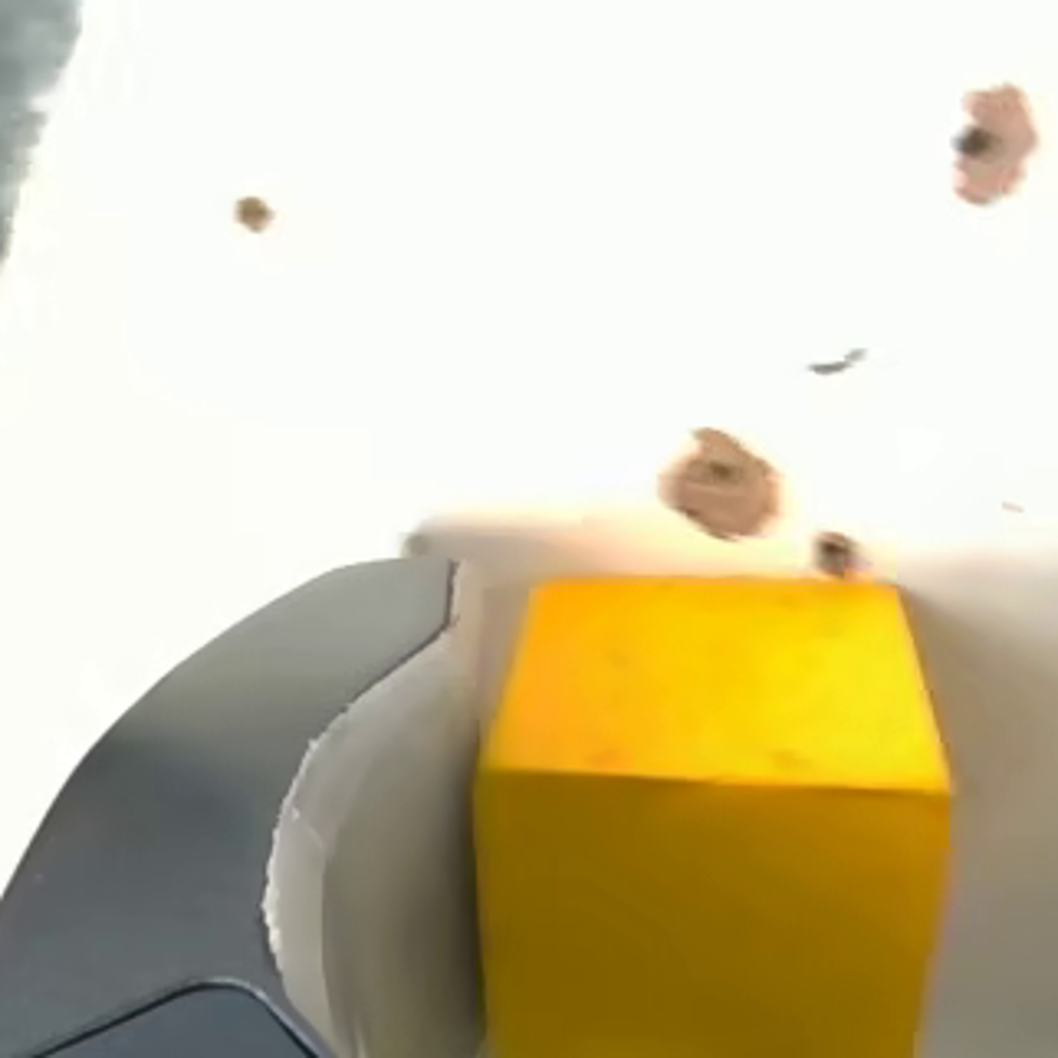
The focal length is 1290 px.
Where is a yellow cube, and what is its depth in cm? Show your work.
Location: (711, 829)
Endpoints: (474, 841), (947, 841)
Apparent size = 947 - 474 = 473 px
Real size ~ 3.9 cm
Depth = focal length * real size / apparent size = 1290 * 3.9 / 473 = 10.6 cm
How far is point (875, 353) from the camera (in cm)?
12.6
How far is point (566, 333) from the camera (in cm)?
13.1
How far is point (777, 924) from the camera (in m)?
0.110
